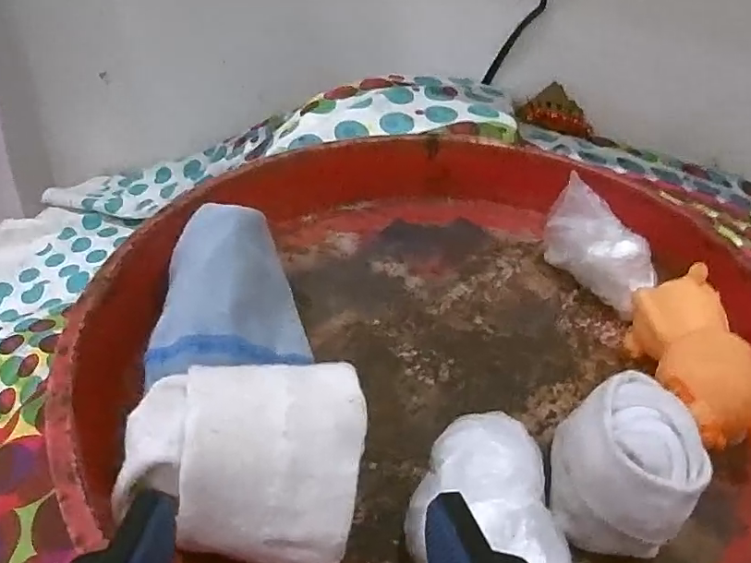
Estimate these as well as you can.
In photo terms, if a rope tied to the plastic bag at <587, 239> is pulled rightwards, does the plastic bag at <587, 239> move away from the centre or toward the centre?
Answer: away from the centre
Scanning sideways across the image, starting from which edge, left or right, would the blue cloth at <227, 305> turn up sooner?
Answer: left
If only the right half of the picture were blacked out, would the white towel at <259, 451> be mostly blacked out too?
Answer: no
